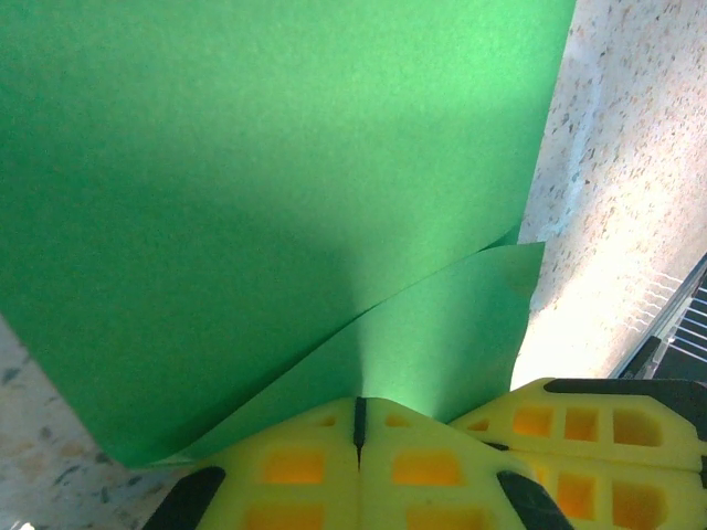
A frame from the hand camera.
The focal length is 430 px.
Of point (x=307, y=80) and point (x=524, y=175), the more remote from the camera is point (x=524, y=175).
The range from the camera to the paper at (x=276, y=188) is 5.7 cm.
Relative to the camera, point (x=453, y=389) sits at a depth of 12.1 cm.
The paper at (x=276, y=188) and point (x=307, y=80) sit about 1.4 cm from each other.
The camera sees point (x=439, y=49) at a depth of 6.7 cm.
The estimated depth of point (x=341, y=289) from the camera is 7.4 cm.
